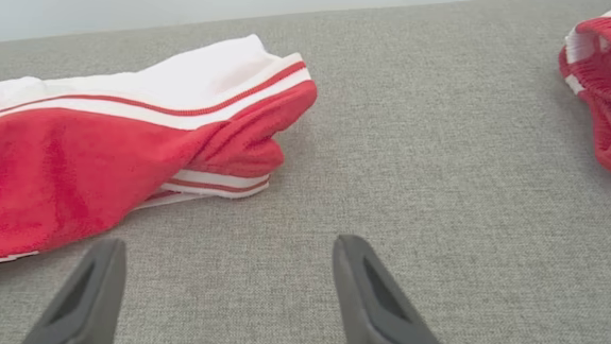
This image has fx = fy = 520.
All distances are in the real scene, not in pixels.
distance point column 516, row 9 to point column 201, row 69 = 26.8 centimetres
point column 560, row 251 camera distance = 21.4 centimetres
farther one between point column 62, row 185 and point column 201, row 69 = point column 201, row 69
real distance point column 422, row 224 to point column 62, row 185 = 15.1 centimetres
